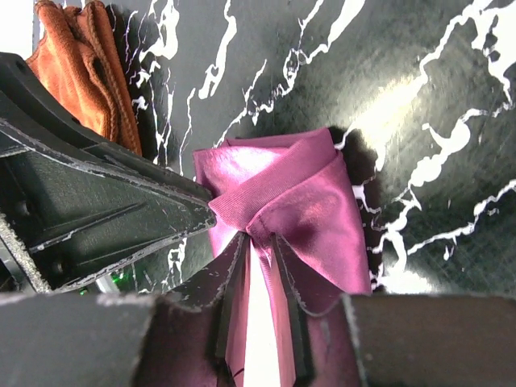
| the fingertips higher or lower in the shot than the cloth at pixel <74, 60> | Lower. |
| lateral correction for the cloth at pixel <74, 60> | Left by 13.6 centimeters. |
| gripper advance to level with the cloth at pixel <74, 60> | 14.5 centimeters. |
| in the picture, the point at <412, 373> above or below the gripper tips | Below. |
